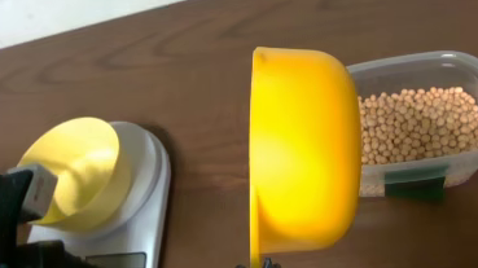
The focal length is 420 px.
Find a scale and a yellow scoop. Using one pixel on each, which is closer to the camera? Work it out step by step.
Scale: at (119, 247), depth ≈ 40.3 cm
Yellow scoop: at (305, 122), depth ≈ 9.9 cm
Comparison: 9.9 < 40.3
Answer: yellow scoop
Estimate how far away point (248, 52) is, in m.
0.543
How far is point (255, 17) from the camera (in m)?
0.578
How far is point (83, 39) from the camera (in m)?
0.673
